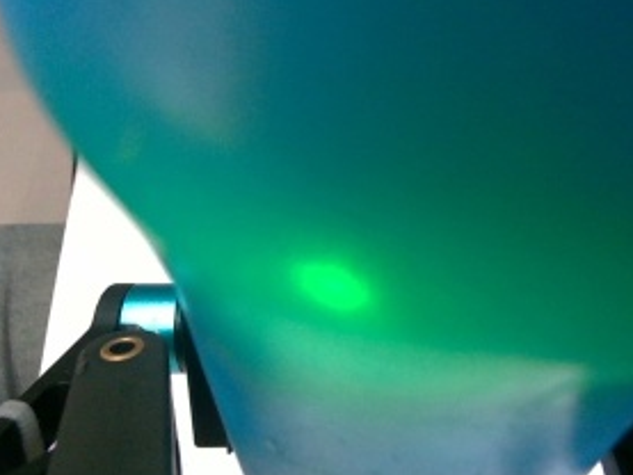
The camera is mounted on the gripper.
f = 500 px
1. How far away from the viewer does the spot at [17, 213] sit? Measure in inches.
Seen from the camera, the spot at [17, 213] lies at a depth of 44.0 in.
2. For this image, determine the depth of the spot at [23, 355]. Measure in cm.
Looking through the camera, the spot at [23, 355] is about 33.3 cm away.
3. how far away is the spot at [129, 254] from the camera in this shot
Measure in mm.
The camera sees the spot at [129, 254] at a depth of 261 mm.
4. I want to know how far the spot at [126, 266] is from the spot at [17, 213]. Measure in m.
The vector from the spot at [126, 266] to the spot at [17, 213] has a length of 1.041 m.
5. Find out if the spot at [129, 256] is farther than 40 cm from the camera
No
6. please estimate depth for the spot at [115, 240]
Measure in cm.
Looking through the camera, the spot at [115, 240] is about 26.6 cm away.
